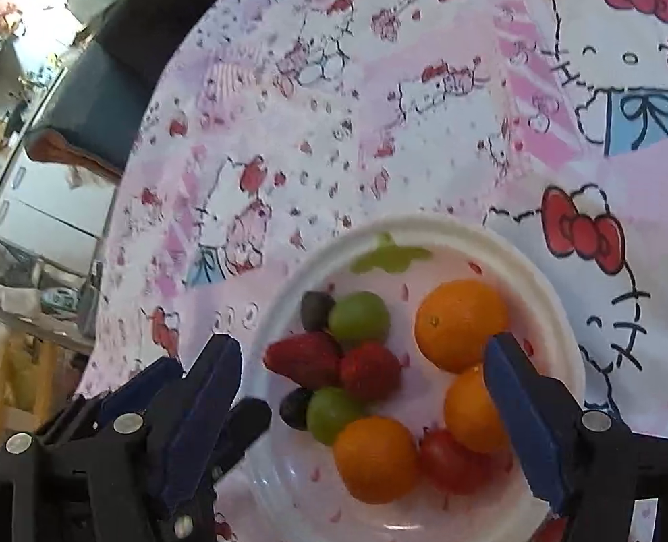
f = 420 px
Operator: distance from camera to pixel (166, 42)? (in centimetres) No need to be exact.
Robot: Approx. 58 centimetres.
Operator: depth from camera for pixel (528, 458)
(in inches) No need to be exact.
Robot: Approx. 3 inches.
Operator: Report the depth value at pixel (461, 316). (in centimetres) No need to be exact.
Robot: Approx. 17 centimetres.
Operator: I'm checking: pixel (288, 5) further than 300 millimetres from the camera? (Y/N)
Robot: Y.
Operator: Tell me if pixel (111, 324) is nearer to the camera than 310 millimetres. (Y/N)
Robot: N.
